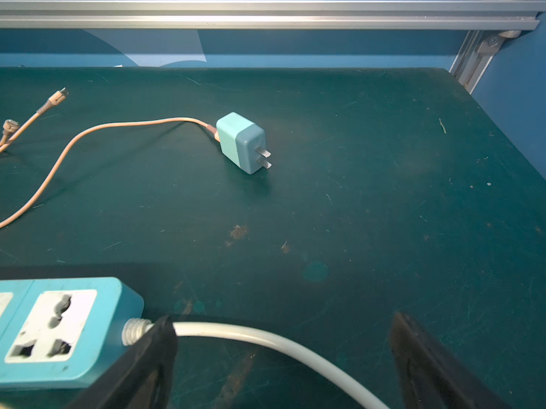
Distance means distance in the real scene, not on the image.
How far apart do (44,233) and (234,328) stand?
0.183 metres

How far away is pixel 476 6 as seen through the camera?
29.7 cm

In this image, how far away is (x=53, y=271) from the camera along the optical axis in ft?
0.629

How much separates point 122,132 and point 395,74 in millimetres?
402

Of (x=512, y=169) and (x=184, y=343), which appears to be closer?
(x=184, y=343)

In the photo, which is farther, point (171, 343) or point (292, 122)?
point (292, 122)

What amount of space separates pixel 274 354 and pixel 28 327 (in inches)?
5.46

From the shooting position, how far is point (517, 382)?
0.489 feet

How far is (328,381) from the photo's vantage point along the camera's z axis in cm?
15.0

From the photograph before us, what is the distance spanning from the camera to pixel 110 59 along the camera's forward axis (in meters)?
0.396

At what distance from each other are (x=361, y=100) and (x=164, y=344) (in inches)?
13.70

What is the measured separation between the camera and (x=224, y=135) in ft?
0.785

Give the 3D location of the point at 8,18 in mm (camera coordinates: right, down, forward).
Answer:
(-374, -245, 345)

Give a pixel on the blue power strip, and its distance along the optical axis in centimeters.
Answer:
[21,329], 14.1 centimeters

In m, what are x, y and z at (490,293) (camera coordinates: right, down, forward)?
(0.159, 0.060, 0.180)

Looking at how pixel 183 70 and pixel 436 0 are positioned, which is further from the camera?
pixel 183 70

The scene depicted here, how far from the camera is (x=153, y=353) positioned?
3.29 inches

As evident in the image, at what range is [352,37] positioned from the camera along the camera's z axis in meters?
0.362
